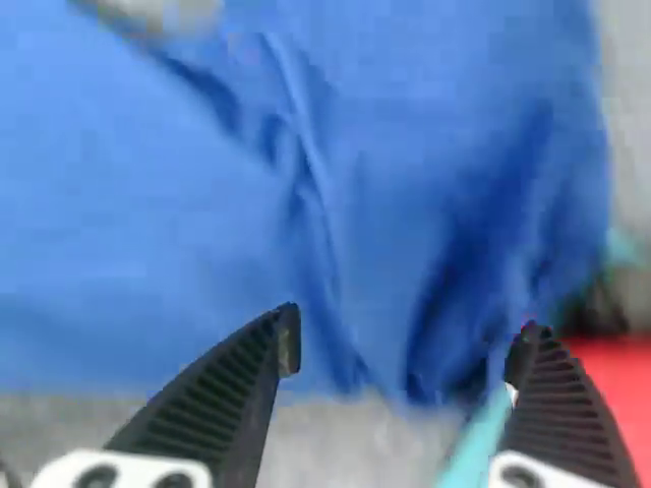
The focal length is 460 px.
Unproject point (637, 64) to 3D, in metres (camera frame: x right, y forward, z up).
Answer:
(0.125, 0.190, 0.075)

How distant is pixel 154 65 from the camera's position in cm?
16.0

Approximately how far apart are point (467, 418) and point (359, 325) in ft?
0.258

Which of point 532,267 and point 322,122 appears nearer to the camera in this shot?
point 322,122

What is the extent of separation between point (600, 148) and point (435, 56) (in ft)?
0.276

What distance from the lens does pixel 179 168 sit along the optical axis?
0.564ft

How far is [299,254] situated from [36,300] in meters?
0.103

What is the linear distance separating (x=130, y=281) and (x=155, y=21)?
0.313 ft

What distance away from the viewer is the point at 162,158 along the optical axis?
17.0cm

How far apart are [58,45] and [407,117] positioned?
0.125 meters

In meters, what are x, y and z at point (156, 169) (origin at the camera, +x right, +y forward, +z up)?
(-0.066, 0.171, 0.028)

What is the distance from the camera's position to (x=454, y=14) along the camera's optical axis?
0.172 metres

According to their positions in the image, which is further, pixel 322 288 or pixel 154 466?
pixel 322 288

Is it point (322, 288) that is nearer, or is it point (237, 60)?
point (237, 60)

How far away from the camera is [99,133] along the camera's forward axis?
0.538ft

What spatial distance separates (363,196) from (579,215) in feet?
0.325

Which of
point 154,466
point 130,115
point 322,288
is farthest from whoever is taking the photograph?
point 322,288

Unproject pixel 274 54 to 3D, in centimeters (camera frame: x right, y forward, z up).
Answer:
(-2.2, 16.6, 6.9)

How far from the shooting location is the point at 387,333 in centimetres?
20.7

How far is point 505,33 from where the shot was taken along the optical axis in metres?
0.177

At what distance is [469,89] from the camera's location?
0.181 meters

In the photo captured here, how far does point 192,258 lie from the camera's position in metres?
0.183

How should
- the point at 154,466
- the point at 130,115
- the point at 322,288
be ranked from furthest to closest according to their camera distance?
the point at 322,288, the point at 130,115, the point at 154,466
